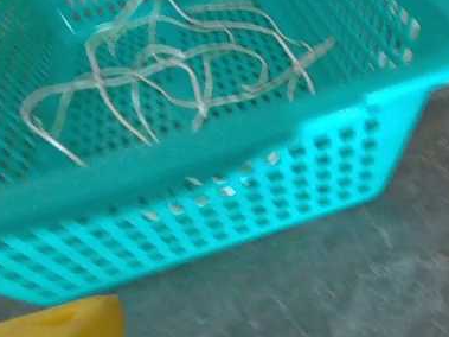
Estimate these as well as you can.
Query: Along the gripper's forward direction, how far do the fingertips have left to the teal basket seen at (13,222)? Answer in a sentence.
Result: The approach depth from the fingertips to the teal basket is about 4.5 cm.
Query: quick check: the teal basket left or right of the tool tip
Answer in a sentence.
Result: To center on the teal basket, the arm must translate left.
